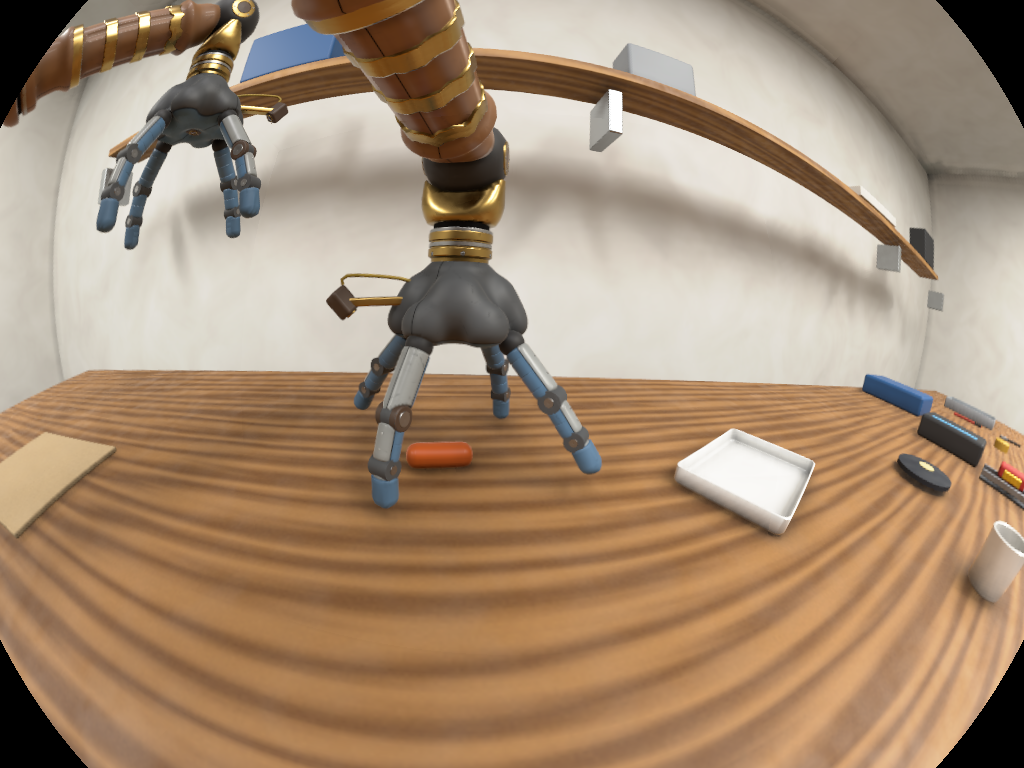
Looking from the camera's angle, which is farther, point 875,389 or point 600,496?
point 875,389

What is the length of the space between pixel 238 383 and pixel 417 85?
0.66 meters

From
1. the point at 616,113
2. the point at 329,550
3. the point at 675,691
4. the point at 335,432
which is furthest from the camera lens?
the point at 616,113

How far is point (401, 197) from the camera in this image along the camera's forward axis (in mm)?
1038

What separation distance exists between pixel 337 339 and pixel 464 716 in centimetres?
126.3

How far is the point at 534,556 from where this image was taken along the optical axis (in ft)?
0.77

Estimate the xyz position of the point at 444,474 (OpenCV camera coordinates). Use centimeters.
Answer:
(-6.8, 9.2, 33.7)

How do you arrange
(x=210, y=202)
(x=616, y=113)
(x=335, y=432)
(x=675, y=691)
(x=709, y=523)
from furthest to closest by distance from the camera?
(x=210, y=202), (x=616, y=113), (x=335, y=432), (x=709, y=523), (x=675, y=691)

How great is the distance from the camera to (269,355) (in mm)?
1138

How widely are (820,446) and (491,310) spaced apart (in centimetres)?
57.6

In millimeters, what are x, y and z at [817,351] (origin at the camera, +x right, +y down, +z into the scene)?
(1774, -189, 1443)

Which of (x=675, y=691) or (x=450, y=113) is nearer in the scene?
(x=675, y=691)

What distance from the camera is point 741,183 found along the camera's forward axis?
3.695 ft

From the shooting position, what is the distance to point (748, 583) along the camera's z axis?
0.621 feet

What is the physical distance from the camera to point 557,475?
34.8cm

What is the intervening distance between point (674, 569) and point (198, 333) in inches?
68.97

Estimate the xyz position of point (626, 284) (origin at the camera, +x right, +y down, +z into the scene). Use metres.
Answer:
(0.434, -0.377, 1.222)

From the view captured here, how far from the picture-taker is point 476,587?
20.3 centimetres

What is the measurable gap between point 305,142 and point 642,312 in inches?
58.08

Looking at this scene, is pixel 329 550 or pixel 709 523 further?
pixel 709 523

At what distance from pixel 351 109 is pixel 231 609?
1.45 meters

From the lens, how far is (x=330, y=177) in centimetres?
97.3

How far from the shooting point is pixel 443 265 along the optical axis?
278 millimetres
